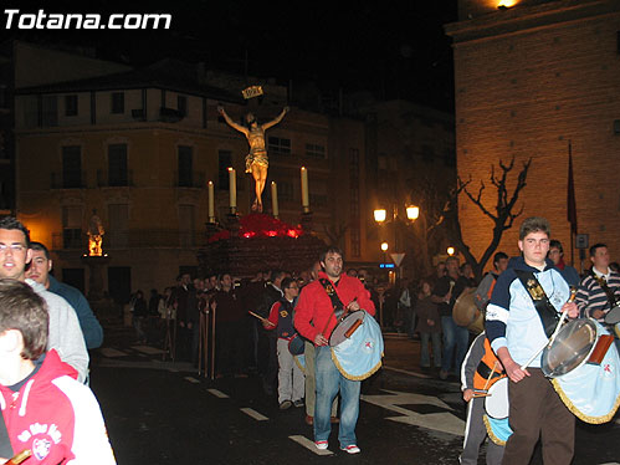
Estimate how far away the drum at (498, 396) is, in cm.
596.9
